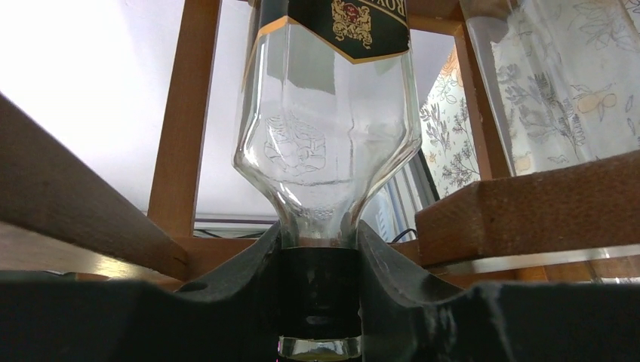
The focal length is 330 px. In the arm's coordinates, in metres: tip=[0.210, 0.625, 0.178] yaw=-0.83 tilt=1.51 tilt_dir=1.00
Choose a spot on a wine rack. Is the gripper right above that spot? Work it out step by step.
Wine rack: pixel (176, 136)
Going straight down, the gripper lands at: (607, 242)
Gap right in the picture ≈ -0.026 m
Gap up in the picture ≈ 0.054 m
Picture right, in the arm's axes = (cos(yaw), sin(yaw)) = (cos(-0.83), sin(-0.83)) = (0.675, -0.738)
Picture up, in the arm's axes = (-sin(yaw), cos(yaw)) = (0.738, 0.675)
Move = gap right * picture right + gap up * picture up = -0.026 * (0.675, -0.738) + 0.054 * (0.738, 0.675) = (0.022, 0.056) m
Goal = tip + move = (0.210, 0.625) + (0.022, 0.056) = (0.232, 0.681) m
Length of the move = sqrt(0.022^2 + 0.056^2) = 0.060 m
Lined up (within 0.02 m)? 0.060 >= 0.02, so no
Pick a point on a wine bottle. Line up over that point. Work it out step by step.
Wine bottle: pixel (328, 136)
Going straight down, the gripper lands at: (607, 242)
Gap right in the picture ≈ 0.053 m, after correcting for the viewing angle (in raw pixels, the point is left of the landing spot)
Gap up in the picture ≈ 0.012 m
Picture right, in the arm's axes = (cos(yaw), sin(yaw)) = (cos(-0.83), sin(-0.83)) = (0.675, -0.738)
Picture up, in the arm's axes = (-sin(yaw), cos(yaw)) = (0.738, 0.675)
Move = gap right * picture right + gap up * picture up = 0.053 * (0.675, -0.738) + 0.012 * (0.738, 0.675) = (0.045, -0.031) m
Goal = tip + move = (0.210, 0.625) + (0.045, -0.031) = (0.255, 0.594) m
Length of the move = sqrt(0.045^2 + (-0.031)^2) = 0.055 m
Lined up before moving (within 0.02 m)? 0.055 >= 0.02, so no
